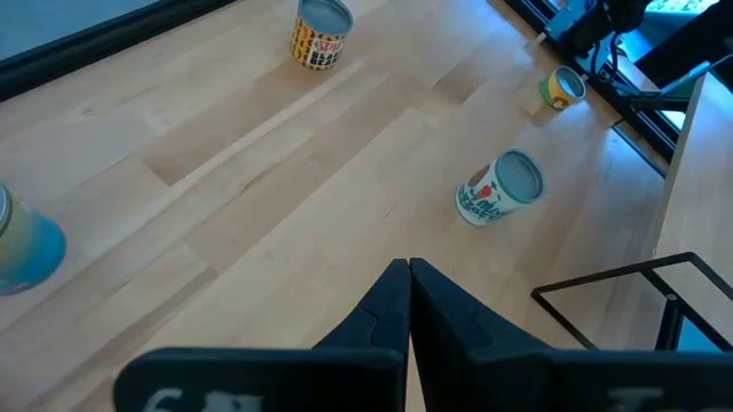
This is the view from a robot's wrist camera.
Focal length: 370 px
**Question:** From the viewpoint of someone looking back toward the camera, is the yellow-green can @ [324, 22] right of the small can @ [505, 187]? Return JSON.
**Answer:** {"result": "yes"}

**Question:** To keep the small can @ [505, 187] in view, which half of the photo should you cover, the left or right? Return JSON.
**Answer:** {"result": "left"}

